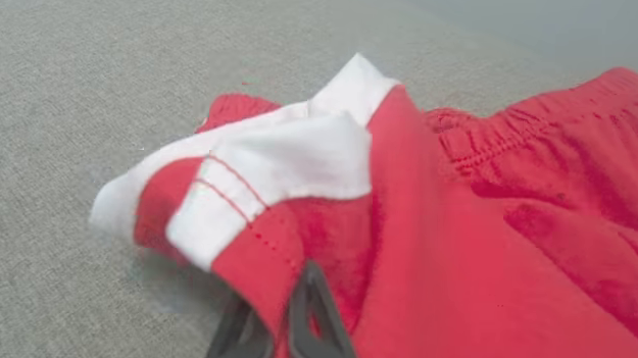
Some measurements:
Input: Find the gathered waistband. Give the pixel, then the depth in cm. (Use "absent" if it's out of view.)
Output: x=519, y=124, 18.8 cm
Input: Camera-to-red shorts at x=591, y=282 range? (in cm)
(Use "absent" if it's out of view.)
Output: 15.1 cm
